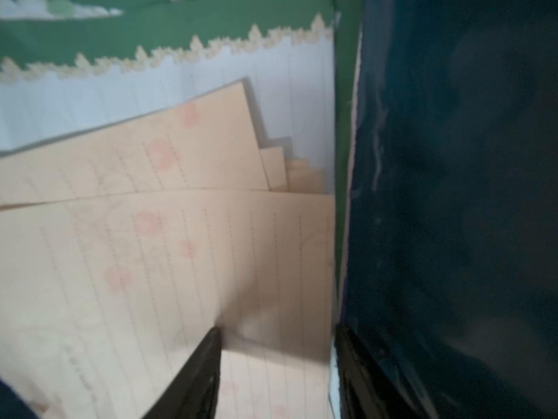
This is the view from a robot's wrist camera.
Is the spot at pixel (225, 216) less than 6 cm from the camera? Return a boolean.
false
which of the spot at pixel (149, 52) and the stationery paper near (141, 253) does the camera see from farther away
the stationery paper near (141, 253)
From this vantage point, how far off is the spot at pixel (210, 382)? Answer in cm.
7.7 cm
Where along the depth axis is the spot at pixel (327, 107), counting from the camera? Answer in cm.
7.3 cm
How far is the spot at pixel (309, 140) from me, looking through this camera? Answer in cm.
7.6 cm
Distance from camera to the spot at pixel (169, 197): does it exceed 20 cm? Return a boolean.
false
